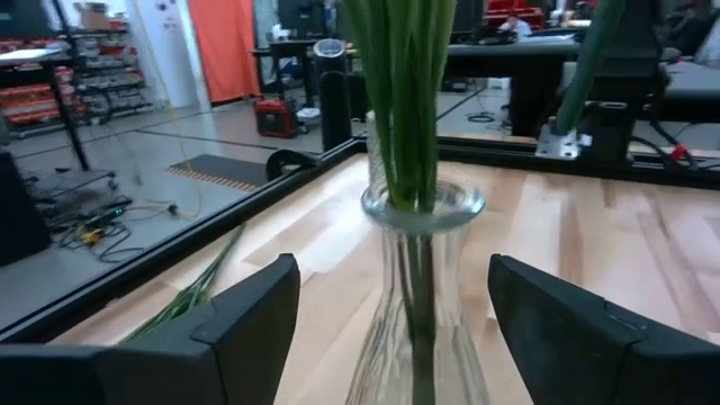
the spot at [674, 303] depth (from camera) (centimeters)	26.2
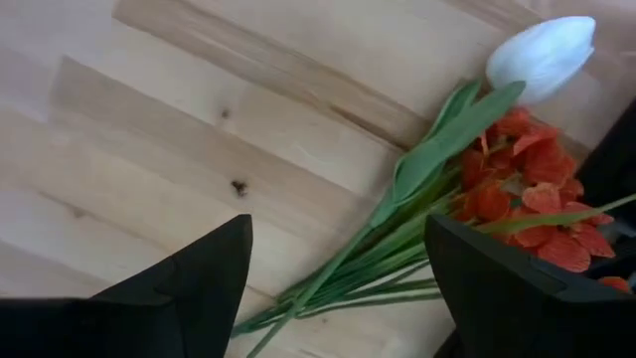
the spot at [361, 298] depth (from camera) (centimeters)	22.6
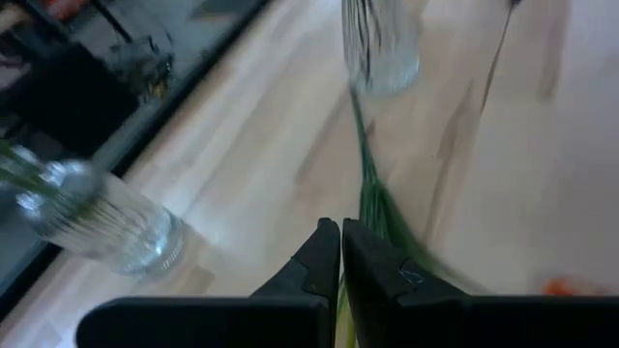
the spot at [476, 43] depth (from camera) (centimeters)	28.8
